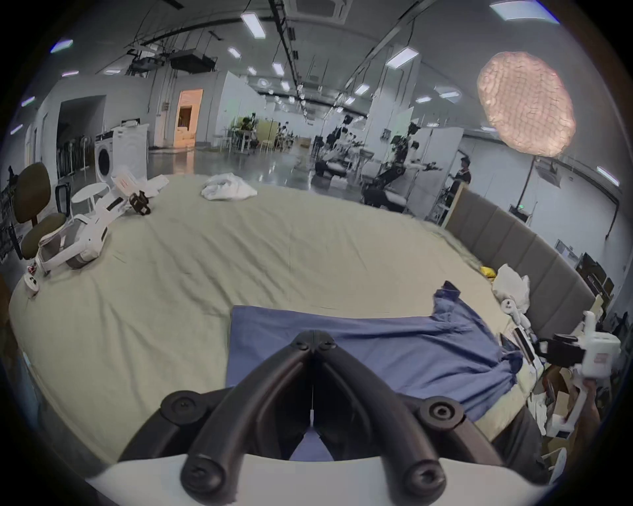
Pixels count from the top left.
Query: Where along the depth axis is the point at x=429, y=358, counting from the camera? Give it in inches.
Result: Maybe 11.4 in.
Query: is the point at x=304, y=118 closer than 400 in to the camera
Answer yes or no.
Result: Yes.
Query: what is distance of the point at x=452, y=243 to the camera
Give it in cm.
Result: Somewhere near 89.3 cm.
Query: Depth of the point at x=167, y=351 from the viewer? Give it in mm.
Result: Close to 187 mm.
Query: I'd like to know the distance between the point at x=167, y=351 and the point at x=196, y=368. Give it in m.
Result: It's about 0.053 m.
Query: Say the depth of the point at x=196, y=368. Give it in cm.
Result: It's 18.9 cm away.
